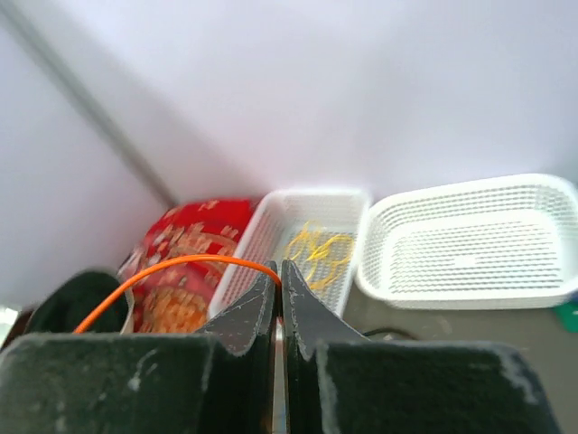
is the camera less than 800 mm away from the spot at pixel (515, 169)
(yes/no)
Answer: yes
Less than 350 mm from the camera: is that where the spot at pixel (396, 155) is? (yes/no)
Answer: no
How much further away from here is the spot at pixel (122, 207) than the spot at pixel (461, 16)?
Answer: About 425 mm.
Which is nearer in depth, the spot at pixel (279, 240) or the spot at pixel (515, 186)?
Answer: I'd say the spot at pixel (515, 186).
